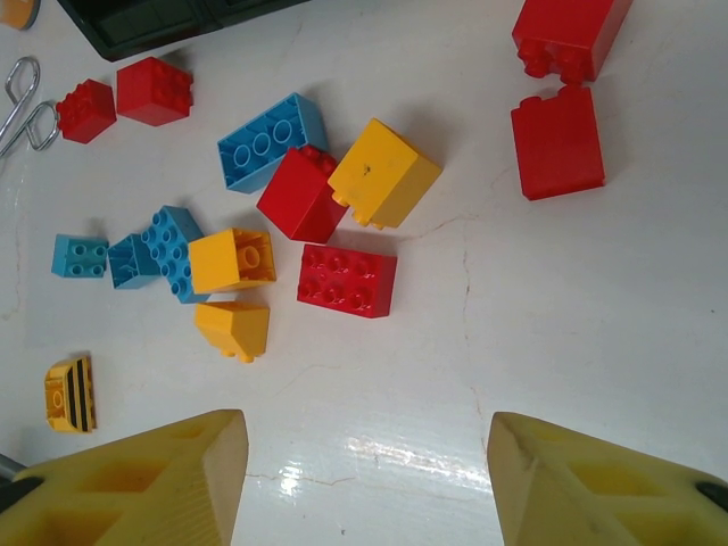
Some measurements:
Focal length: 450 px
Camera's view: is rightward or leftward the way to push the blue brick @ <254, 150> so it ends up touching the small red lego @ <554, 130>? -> rightward
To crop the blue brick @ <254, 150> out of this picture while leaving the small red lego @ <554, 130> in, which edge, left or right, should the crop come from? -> left
